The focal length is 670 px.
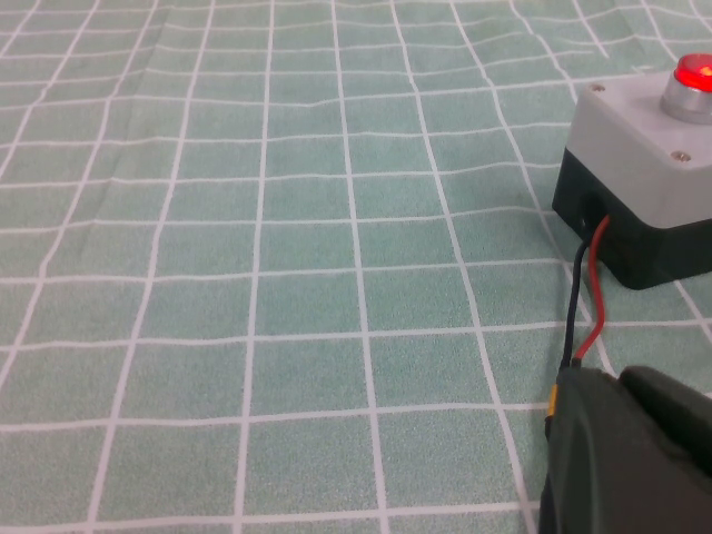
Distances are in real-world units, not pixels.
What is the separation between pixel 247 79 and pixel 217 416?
0.883 feet

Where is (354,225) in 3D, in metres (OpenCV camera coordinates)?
(-0.002, -0.024, 0.332)

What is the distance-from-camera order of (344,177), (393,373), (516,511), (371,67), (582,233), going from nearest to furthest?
(516,511) → (393,373) → (582,233) → (344,177) → (371,67)

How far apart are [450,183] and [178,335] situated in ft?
0.514

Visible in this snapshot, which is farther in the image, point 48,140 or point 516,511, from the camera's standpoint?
point 48,140

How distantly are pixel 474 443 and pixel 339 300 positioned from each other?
89 millimetres

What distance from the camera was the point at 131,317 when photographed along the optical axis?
29.7 centimetres

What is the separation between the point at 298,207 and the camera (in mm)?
346

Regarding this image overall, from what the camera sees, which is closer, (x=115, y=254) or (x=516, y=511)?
(x=516, y=511)

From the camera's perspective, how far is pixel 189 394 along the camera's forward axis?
0.264 meters

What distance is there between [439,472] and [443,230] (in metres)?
0.129

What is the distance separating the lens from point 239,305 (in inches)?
11.68

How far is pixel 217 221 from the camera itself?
34.2 centimetres

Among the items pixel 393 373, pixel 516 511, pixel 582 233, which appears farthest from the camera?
pixel 582 233

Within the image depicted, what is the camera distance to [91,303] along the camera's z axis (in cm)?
30.6

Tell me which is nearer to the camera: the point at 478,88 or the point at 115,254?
the point at 115,254

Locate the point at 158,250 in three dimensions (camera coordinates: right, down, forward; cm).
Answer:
(-9.7, -1.1, 32.9)

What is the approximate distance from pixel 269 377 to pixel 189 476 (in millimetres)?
48

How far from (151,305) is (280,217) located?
78 millimetres

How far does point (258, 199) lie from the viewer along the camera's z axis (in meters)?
0.354

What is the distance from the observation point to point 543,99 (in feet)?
1.325

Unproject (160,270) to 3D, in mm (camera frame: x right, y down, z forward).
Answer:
(-93, -1, 318)

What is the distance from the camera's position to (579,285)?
0.286 m
